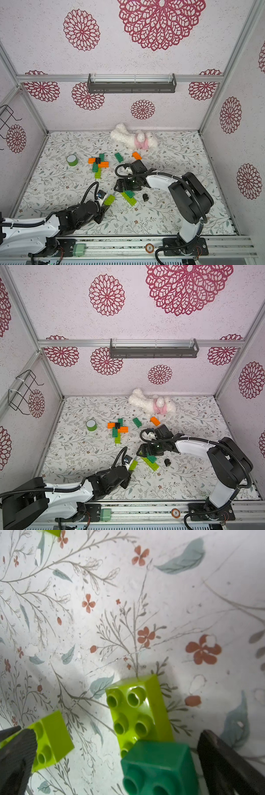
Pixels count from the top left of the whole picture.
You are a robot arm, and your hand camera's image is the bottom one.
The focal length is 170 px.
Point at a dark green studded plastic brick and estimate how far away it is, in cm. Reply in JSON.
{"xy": [161, 768], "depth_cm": 7.7}
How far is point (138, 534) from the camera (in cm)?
11.2
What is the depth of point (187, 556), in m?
0.097
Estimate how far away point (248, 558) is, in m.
0.081
